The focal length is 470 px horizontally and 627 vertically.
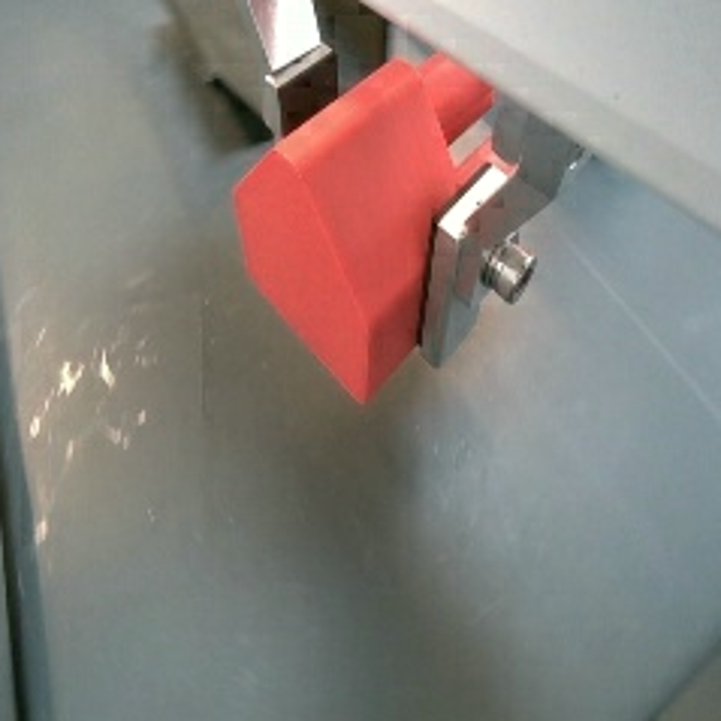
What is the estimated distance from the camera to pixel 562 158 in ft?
0.318

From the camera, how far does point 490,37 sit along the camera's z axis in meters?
0.072

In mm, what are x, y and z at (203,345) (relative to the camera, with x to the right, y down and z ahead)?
(-66, -5, 198)

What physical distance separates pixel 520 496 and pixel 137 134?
0.793 feet

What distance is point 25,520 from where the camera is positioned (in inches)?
6.41

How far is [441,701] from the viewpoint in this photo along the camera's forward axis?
0.143 m

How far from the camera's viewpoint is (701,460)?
180 millimetres

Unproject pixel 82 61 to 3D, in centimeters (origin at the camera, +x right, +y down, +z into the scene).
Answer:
(-17.5, -14.2, 28.9)

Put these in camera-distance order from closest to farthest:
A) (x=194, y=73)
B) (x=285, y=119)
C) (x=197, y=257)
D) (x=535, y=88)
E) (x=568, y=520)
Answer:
(x=535, y=88)
(x=285, y=119)
(x=568, y=520)
(x=197, y=257)
(x=194, y=73)

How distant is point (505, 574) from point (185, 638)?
0.347ft

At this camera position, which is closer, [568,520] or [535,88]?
[535,88]

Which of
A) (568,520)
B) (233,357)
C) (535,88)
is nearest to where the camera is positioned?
(535,88)

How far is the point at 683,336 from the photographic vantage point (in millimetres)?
206

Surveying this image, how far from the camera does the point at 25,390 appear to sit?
18.5 cm

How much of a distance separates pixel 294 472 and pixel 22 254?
15.8cm

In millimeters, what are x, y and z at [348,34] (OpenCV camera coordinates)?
(-7, -150, 286)

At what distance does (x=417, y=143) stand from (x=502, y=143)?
21 millimetres

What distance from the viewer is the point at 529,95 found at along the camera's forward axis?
71 millimetres

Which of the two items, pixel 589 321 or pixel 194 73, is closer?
pixel 589 321

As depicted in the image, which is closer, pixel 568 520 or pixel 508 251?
pixel 508 251

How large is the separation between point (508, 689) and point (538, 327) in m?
0.111

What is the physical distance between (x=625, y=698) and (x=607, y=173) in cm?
19.4

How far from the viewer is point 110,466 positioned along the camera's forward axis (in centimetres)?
17.3
